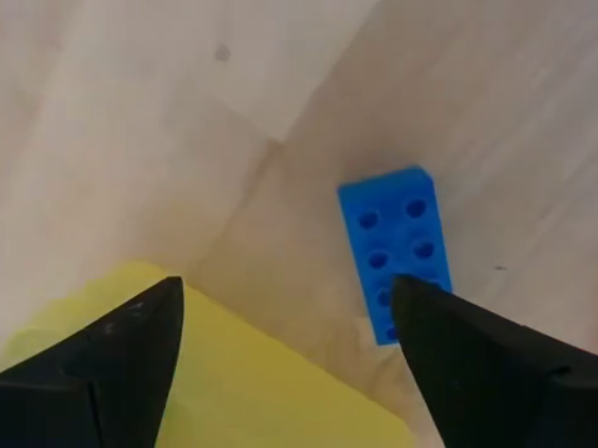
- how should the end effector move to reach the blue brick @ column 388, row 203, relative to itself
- Right by 0.038 m; up by 0.016 m; forward by 0.039 m
